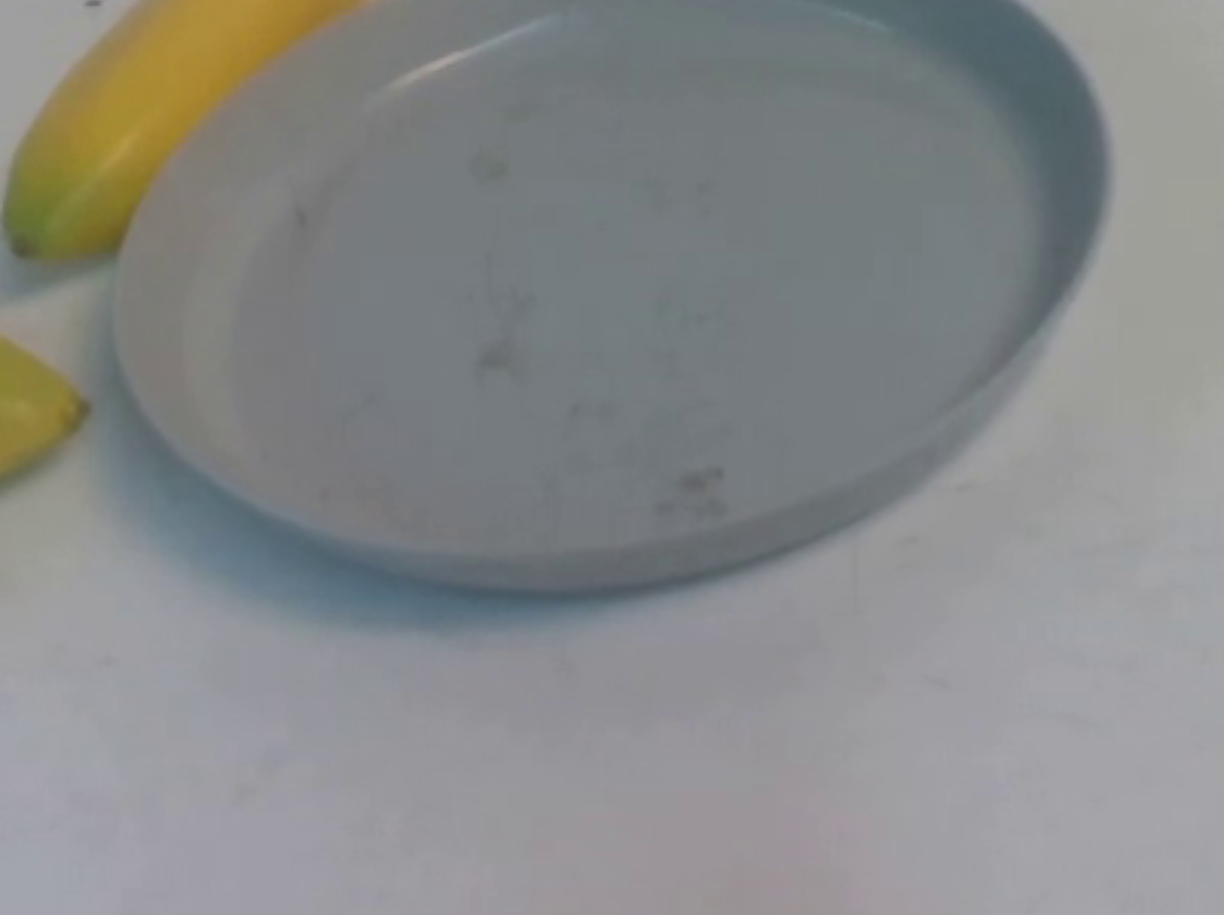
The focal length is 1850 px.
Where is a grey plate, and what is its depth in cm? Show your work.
Position in the image: (612, 263)
Opposite edges: (137, 393), (1101, 125)
Apparent size = √((1101 − 137)² + (393 − 125)²) = 1001 px
True size ≈ 18.7 cm
Depth = focal length × true size ÷ apparent size = 1850 × 18.7 ÷ 1001 = 34.6 cm
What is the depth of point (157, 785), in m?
0.282
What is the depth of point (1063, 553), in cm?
29.6
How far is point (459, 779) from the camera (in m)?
0.276
